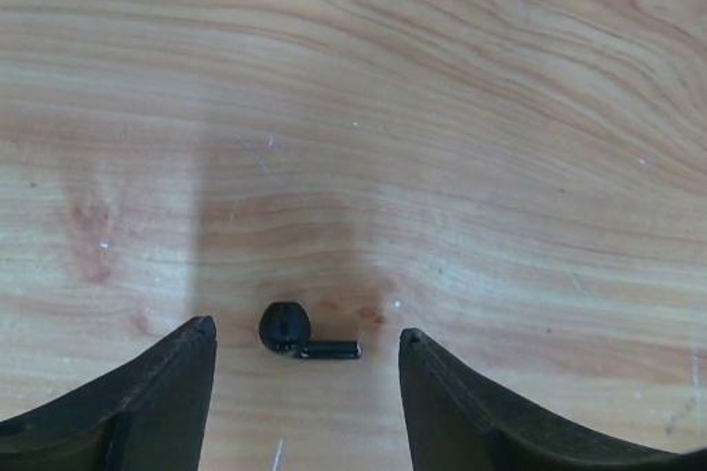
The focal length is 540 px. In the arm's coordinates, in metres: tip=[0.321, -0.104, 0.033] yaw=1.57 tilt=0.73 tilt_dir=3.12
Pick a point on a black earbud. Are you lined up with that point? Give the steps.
Black earbud: at (299, 329)
Spot straight below the gripper: (303, 323)
Offset right in the picture ≈ -0.001 m
Offset up in the picture ≈ -0.002 m
Picture right, in the arm's axes = (cos(yaw), sin(yaw)) = (cos(1.57), sin(1.57)) = (0.001, 1.000)
Picture up, in the arm's axes = (-sin(yaw), cos(yaw)) = (-1.000, 0.001)
Move = offset right × picture right + offset up × picture up = -0.001 × (0.001, 1.000) + (-0.002) × (-1.000, 0.001) = (0.002, -0.001) m
Target = tip + move = (0.321, -0.104) + (0.002, -0.001) = (0.323, -0.105) m
Distance to move = √(0.002² + (-0.001)²) = 0.002 m
Lined up (within 0.02 m)? 0.002 < 0.02, so yes
